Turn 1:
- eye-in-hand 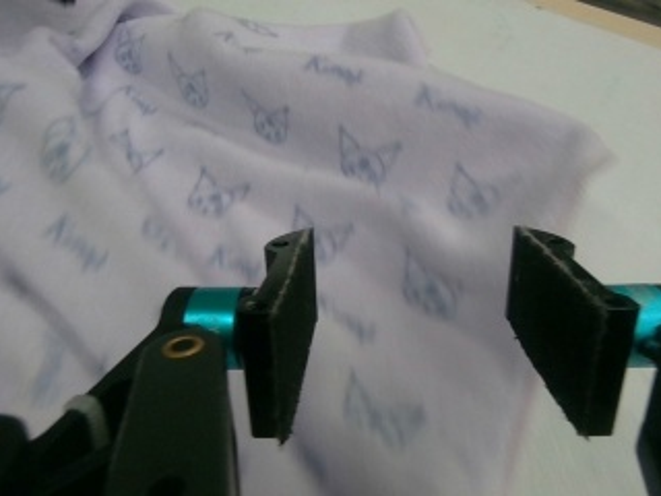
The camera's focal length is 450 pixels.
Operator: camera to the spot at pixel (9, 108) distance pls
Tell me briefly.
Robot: I'd estimate 8.9 inches.
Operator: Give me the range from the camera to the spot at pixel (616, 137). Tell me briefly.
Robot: Estimated at 9.0 inches.
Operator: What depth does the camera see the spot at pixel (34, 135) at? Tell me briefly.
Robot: Roughly 8.6 inches.
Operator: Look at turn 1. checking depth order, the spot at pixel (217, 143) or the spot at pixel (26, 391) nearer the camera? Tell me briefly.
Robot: the spot at pixel (26, 391)
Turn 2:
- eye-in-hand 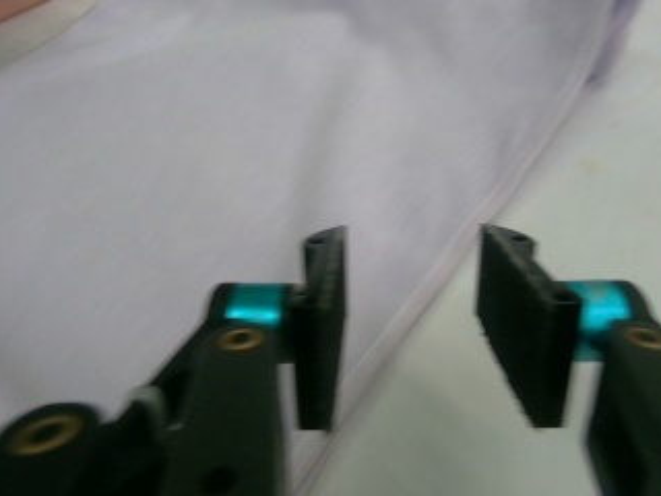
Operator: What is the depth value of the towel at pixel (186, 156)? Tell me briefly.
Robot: Close to 9.5 inches.
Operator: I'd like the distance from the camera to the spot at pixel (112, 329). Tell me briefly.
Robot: About 7.1 inches from the camera.
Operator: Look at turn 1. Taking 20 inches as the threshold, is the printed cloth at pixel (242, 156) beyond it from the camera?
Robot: no
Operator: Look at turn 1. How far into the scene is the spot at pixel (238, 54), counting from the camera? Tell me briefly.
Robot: 8.8 inches from the camera.
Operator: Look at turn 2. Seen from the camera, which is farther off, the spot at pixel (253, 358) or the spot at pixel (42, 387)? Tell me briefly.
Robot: The spot at pixel (42, 387) is further away.
